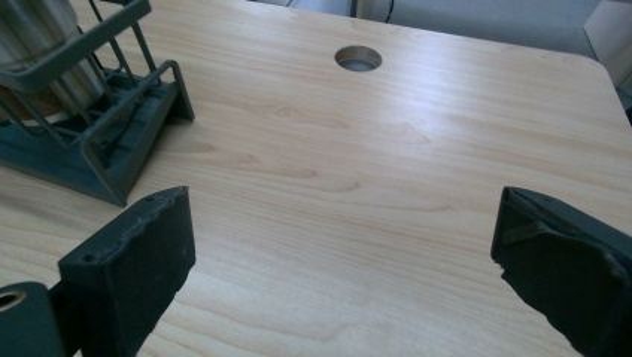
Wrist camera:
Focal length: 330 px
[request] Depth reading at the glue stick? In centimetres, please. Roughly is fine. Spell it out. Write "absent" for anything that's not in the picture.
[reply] absent
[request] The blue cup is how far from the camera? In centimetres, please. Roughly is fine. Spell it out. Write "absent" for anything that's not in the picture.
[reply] absent
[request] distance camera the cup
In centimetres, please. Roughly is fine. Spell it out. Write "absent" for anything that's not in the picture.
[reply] Seventeen centimetres
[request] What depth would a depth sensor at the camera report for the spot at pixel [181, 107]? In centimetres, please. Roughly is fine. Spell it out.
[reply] Twenty-six centimetres
